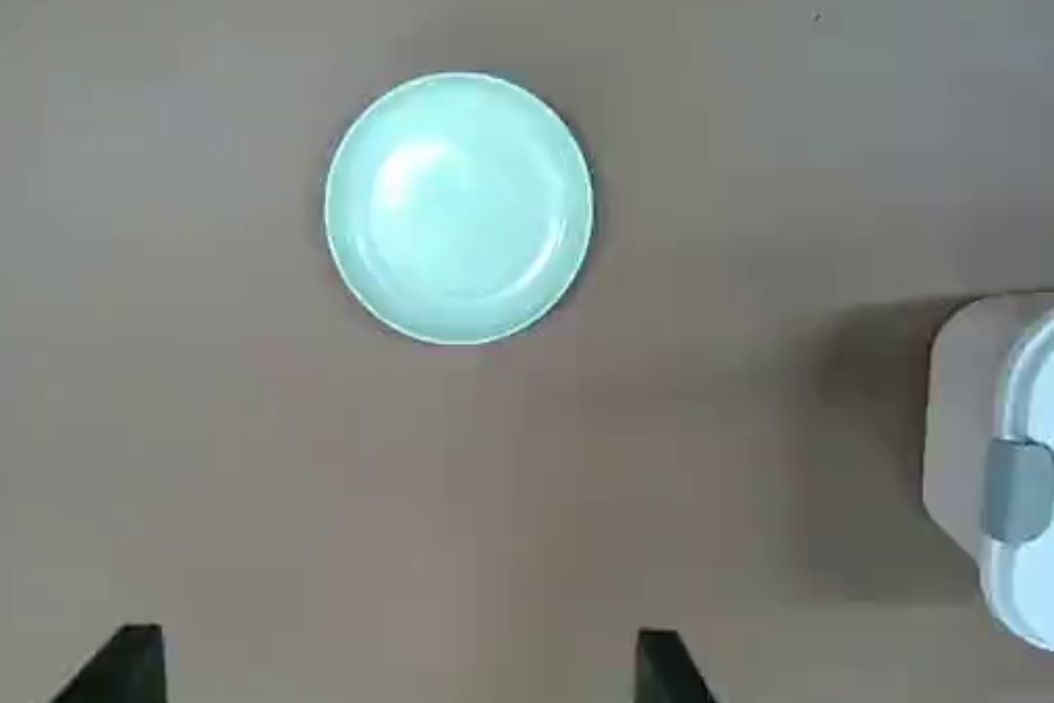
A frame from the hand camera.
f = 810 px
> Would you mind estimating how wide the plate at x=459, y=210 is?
200 millimeters
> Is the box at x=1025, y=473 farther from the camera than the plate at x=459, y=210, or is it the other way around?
the plate
